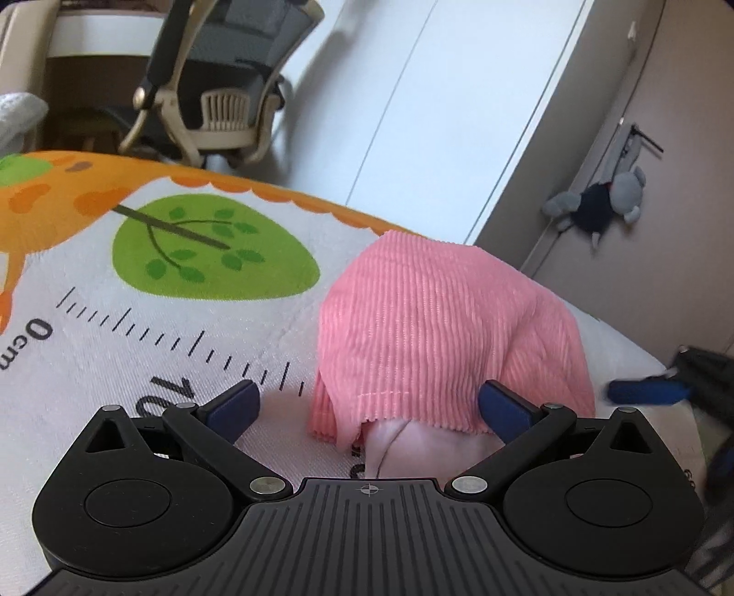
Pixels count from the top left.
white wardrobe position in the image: (459, 106)
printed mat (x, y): (138, 348)
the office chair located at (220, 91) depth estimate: 74.1 cm
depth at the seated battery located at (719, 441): Not in view
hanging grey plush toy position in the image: (601, 209)
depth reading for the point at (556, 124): 63.7 cm
